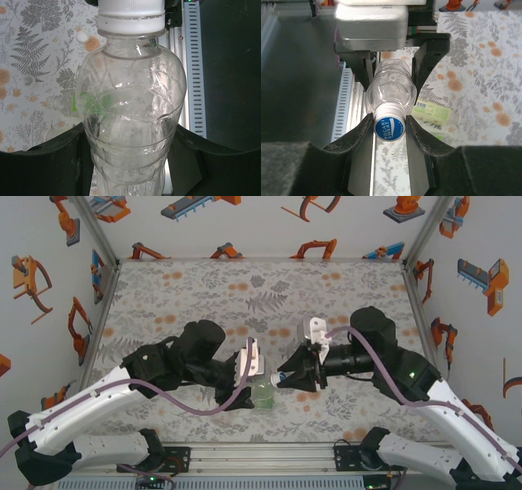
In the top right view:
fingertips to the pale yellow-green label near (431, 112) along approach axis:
17 centimetres.
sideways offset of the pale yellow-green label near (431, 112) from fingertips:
Right: 11 centimetres.
